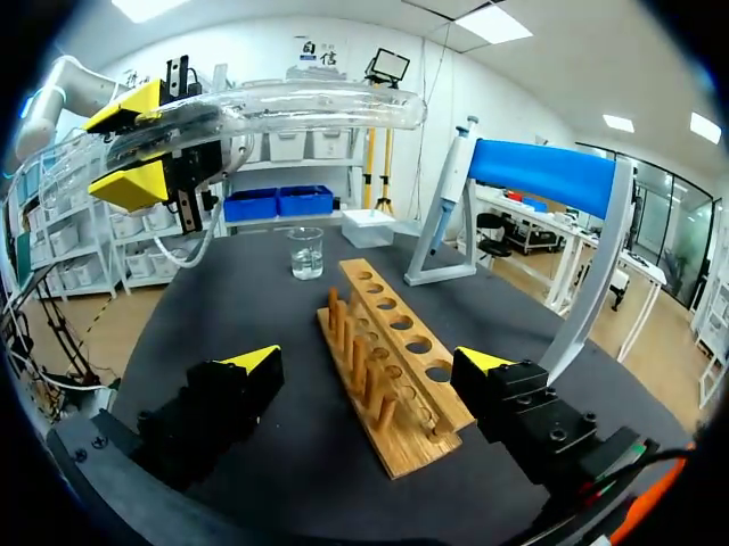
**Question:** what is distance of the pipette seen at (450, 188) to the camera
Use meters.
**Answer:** About 0.324m from the camera.

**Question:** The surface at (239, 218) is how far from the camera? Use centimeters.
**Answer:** It's about 157.4cm away.

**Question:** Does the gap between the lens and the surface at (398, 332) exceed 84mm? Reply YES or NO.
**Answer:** YES.

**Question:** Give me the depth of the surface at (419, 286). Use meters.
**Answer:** Approximately 0.431m.

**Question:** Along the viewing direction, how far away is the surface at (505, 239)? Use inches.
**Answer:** Approximately 120.3in.

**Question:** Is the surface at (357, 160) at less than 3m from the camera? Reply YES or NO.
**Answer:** YES.

